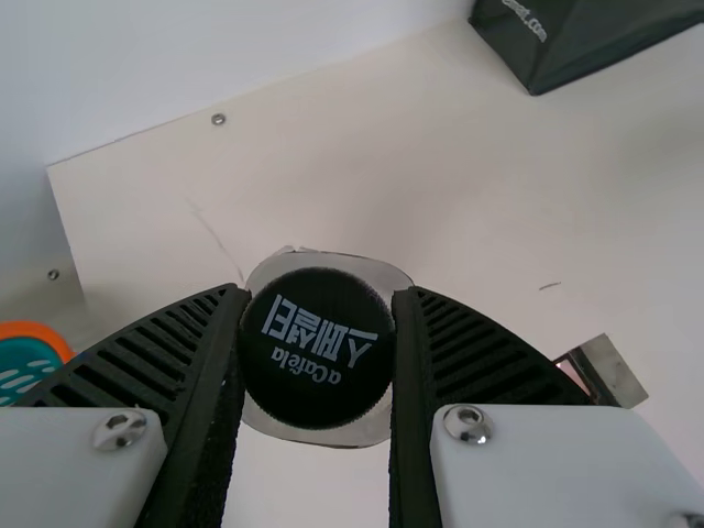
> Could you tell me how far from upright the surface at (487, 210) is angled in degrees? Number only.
90
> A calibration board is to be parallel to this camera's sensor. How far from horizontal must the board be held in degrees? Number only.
21
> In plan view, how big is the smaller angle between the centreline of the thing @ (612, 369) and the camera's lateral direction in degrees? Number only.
63
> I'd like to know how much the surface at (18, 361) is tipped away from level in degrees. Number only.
83
